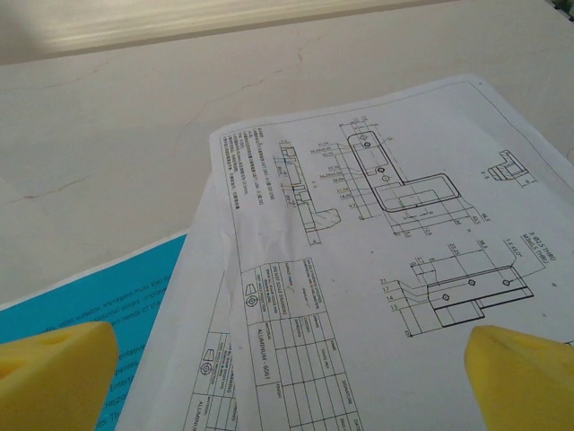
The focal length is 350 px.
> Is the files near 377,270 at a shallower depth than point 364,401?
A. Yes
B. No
B
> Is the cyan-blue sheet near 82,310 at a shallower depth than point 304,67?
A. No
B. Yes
B
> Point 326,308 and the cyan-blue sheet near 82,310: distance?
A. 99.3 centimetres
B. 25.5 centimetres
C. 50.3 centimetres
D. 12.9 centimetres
D
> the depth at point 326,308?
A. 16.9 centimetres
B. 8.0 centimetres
A
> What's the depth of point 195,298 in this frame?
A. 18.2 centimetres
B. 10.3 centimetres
A
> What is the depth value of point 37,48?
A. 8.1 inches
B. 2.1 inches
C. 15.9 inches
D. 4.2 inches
C
